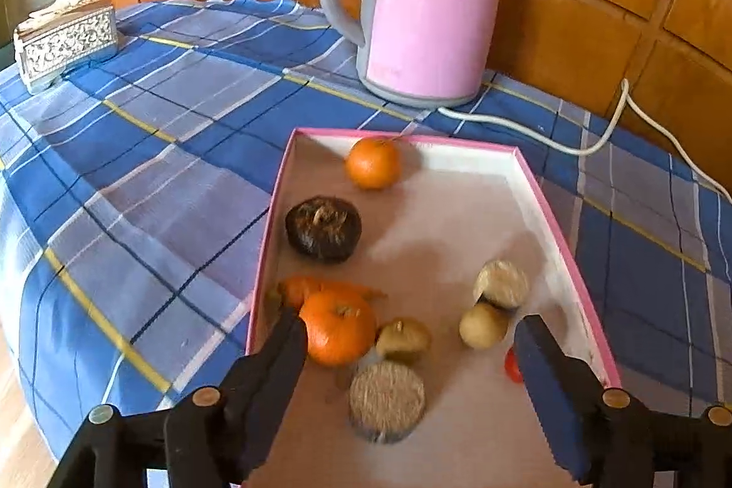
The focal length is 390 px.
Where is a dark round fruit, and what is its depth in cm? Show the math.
Pixel: (323, 225)
Edges: (286, 214), (358, 239)
Span in the image = √((358 - 286)² + (239 - 214)²) = 76 px
True span ≈ 4.7 cm
Depth = focal length × true span / span in the image = 390 × 4.7 / 76 = 24.1 cm
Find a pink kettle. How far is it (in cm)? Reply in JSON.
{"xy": [420, 36], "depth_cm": 33.8}
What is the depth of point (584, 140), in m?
0.414
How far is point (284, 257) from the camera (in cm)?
22.4
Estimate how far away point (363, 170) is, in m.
0.269
